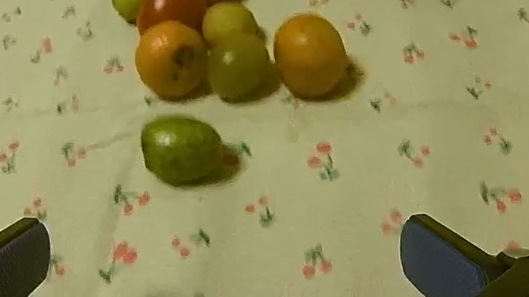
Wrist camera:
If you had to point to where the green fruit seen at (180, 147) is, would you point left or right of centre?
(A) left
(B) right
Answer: (A)
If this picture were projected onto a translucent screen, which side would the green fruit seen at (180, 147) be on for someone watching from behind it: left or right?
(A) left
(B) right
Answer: (B)
